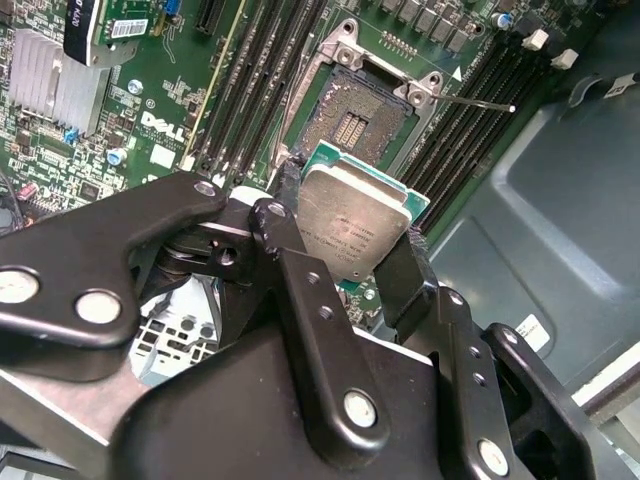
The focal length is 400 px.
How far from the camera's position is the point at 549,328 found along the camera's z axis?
0.538ft

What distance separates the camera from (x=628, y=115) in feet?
0.580

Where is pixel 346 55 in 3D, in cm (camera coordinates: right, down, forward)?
(1.5, -9.8, 21.2)

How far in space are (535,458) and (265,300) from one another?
2.90 inches

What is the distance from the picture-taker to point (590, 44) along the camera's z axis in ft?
0.697

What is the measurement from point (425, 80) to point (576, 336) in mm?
150

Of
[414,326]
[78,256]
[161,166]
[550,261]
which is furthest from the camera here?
[161,166]

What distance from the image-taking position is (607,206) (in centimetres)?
16.7

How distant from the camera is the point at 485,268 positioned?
8.58 inches

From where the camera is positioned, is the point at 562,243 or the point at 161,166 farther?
the point at 161,166

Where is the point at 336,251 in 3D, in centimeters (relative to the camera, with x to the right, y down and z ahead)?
(0.7, 0.5, 15.2)

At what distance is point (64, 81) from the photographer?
21.2 cm

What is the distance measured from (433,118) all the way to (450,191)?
0.158 ft

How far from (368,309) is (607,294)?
175mm

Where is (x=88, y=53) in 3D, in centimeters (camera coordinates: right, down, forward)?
(-9.0, -7.2, 15.3)

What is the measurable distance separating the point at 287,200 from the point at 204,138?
0.426 ft

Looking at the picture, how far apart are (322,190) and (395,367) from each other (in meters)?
0.070

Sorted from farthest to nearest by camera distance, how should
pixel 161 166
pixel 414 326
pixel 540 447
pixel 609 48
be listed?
pixel 161 166 > pixel 609 48 > pixel 414 326 > pixel 540 447

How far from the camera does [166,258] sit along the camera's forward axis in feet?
0.328

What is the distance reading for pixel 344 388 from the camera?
2.52 inches

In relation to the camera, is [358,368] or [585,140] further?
[585,140]

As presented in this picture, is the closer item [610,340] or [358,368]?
[358,368]

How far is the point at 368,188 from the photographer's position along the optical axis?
0.462 feet
